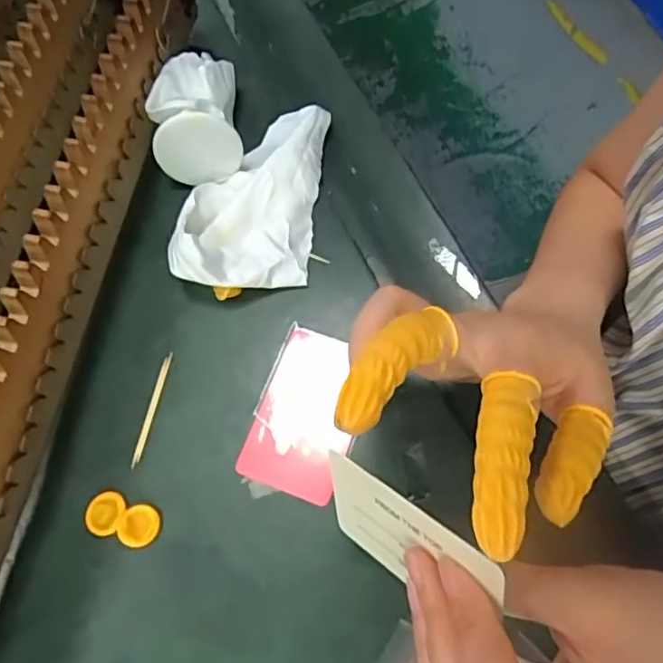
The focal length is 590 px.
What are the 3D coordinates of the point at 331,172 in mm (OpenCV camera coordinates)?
(0, -107, 388)

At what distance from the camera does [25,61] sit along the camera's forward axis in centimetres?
33.1

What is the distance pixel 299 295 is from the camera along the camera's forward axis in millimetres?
354

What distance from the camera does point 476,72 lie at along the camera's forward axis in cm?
132.1

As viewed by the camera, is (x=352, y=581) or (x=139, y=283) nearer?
(x=352, y=581)

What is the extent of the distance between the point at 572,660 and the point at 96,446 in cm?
25.1

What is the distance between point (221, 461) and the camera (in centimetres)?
32.9

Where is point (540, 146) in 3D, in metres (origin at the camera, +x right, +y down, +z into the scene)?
(0.458, -0.407, 1.246)

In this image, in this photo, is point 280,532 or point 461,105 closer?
point 280,532

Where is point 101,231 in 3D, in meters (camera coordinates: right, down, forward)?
(-0.130, -0.057, 0.336)

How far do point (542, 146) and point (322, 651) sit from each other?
119.6 centimetres

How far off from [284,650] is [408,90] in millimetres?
1254

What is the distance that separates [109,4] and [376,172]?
21.0 cm

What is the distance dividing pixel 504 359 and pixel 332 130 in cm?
23.1

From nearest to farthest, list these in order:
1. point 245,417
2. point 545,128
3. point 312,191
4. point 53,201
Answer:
point 53,201
point 245,417
point 312,191
point 545,128

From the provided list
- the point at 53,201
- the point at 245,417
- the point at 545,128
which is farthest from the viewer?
the point at 545,128

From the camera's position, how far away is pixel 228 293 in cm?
34.3

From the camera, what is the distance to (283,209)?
35.8cm

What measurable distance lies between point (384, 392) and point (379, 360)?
0.01m

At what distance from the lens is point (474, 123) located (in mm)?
1278

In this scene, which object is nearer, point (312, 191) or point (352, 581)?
point (352, 581)

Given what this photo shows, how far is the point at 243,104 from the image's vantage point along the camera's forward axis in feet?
1.32

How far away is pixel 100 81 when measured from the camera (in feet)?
1.04
